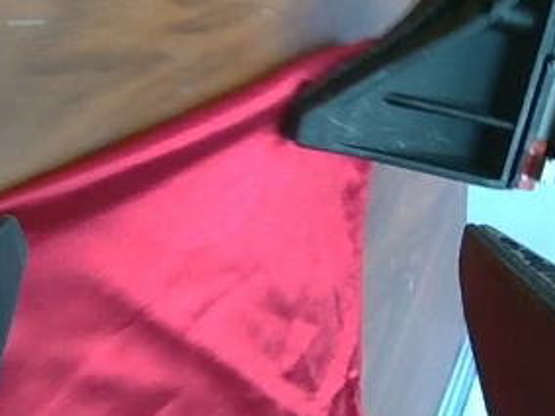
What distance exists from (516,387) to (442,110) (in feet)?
0.56

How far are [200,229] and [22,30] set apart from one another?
0.10 metres

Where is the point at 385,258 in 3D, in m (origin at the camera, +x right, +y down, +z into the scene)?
(0.062, 0.028, 0.444)

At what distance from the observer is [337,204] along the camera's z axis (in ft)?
1.13

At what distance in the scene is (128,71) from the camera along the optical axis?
0.616 feet

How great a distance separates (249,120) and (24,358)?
114mm

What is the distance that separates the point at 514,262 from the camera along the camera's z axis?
12.2 centimetres

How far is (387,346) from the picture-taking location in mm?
468

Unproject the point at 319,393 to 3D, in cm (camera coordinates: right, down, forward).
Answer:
(1.8, 8.1, 34.7)

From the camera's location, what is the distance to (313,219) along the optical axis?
0.32 metres

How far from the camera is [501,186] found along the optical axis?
0.932 feet

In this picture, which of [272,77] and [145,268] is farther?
[272,77]

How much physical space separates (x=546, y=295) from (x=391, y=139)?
17.6 centimetres

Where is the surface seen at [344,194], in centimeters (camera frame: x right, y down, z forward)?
(3.1, -0.7, 35.2)

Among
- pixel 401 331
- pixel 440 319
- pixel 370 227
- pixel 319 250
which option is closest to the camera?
pixel 319 250

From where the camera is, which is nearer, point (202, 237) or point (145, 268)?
point (145, 268)

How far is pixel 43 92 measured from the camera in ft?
0.53

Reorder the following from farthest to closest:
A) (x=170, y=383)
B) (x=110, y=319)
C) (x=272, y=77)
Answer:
(x=272, y=77), (x=170, y=383), (x=110, y=319)

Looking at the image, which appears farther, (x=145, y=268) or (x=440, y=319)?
(x=440, y=319)

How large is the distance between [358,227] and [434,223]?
20.7 centimetres

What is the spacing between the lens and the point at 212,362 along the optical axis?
0.25 m

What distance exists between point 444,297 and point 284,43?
1.352ft

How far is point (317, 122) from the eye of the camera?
0.892ft
